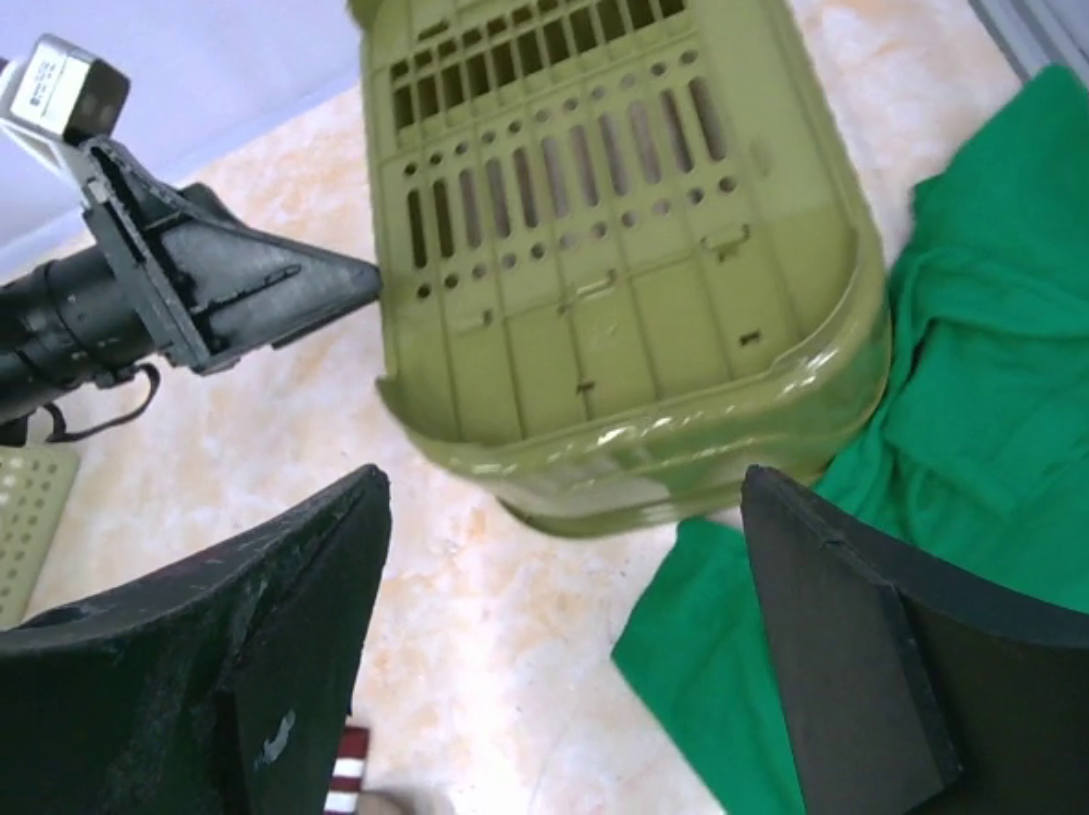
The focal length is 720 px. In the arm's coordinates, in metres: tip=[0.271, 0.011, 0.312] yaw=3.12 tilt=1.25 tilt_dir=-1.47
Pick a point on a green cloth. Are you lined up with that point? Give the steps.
Green cloth: at (1014, 452)
Where the gripper would land if lowered straight down: (700, 555)
Offset right in the image ≈ 0.143 m
Offset up in the image ≈ 0.061 m
Image right, in the arm's axes = (cos(yaw), sin(yaw)) = (cos(3.12), sin(3.12)) = (-1.000, 0.022)
Image up, in the arm's axes = (-sin(yaw), cos(yaw)) = (-0.022, -1.000)
Move = offset right * image right + offset up * image up = 0.143 * (-1.000, 0.022) + 0.061 * (-0.022, -1.000) = (-0.144, -0.058) m
Goal = tip + move = (0.271, 0.011) + (-0.144, -0.058) = (0.127, -0.047) m
Distance to move = sqrt((-0.144)^2 + (-0.058)^2) = 0.155 m
Lined up (within 0.02 m)? 0.155 >= 0.02, so no
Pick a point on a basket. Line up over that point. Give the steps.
Basket: at (630, 250)
Where the gripper would land if lowered straight down: (700, 555)
Offset right in the image ≈ -0.023 m
Offset up in the image ≈ 0.134 m
Image right, in the arm's axes = (cos(yaw), sin(yaw)) = (cos(3.12), sin(3.12)) = (-1.000, 0.022)
Image up, in the arm's axes = (-sin(yaw), cos(yaw)) = (-0.022, -1.000)
Move = offset right * image right + offset up * image up = -0.023 * (-1.000, 0.022) + 0.134 * (-0.022, -1.000) = (0.020, -0.135) m
Goal = tip + move = (0.271, 0.011) + (0.020, -0.135) = (0.291, -0.124) m
Distance to move = sqrt(0.020^2 + (-0.135)^2) = 0.136 m
Lined up to begin with (within 0.02 m)? 0.136 >= 0.02, so no
